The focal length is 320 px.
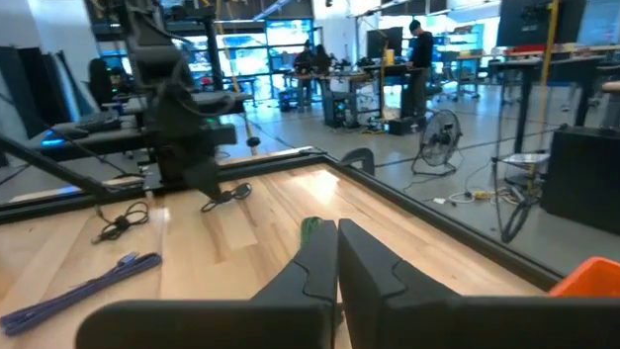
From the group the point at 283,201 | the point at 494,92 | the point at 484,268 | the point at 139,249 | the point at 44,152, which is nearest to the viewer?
the point at 484,268

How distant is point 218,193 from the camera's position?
1.876ft

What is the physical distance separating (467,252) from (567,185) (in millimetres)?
2188

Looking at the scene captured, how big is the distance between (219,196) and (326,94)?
16.592ft

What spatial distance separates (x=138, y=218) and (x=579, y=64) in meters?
2.907

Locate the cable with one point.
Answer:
[225, 196]

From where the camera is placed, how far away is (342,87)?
552.1cm

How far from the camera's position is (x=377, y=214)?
0.544 metres

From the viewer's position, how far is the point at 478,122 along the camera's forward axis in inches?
195.34

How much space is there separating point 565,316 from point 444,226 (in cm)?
47.4

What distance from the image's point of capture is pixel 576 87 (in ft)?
8.428

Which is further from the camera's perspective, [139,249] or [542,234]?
[542,234]

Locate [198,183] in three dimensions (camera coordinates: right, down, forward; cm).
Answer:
(-17.5, 1.4, 49.8)

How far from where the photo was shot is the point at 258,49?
213.19 inches

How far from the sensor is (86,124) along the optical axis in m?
1.152

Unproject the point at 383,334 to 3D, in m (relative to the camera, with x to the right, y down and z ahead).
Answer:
(0.014, 0.032, 0.063)

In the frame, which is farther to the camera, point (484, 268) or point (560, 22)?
point (560, 22)

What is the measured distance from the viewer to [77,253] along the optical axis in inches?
18.84
